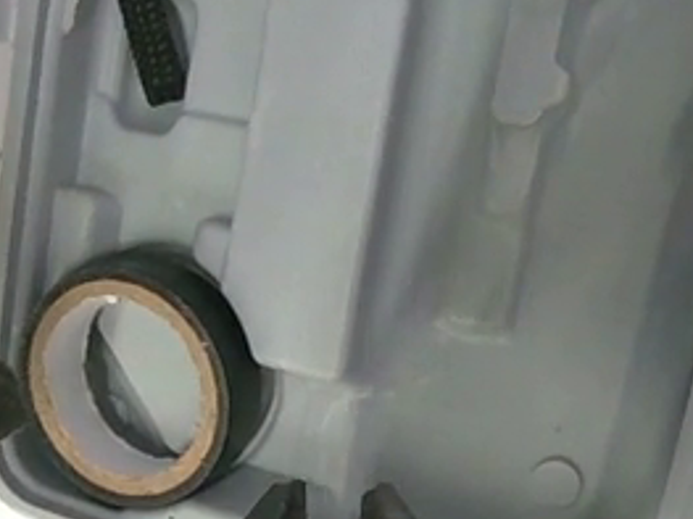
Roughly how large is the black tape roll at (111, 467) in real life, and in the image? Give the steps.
True size ≈ 4.2 cm
Edges: (84, 268), (196, 492)
Size in the image = √((196 − 84)² + (492 − 268)²) = 250 px
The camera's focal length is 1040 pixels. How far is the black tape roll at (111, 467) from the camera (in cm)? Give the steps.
Distance = focal length × true size / size in the image = 1040 × 4.2 / 250 = 17.5 cm
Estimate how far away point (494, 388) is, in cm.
17.1
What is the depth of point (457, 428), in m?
0.174
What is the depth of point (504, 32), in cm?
15.4
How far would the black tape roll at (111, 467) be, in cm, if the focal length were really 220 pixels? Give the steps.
Distance = focal length × true size / size in the image = 220 × 4.2 / 250 = 3.7 cm
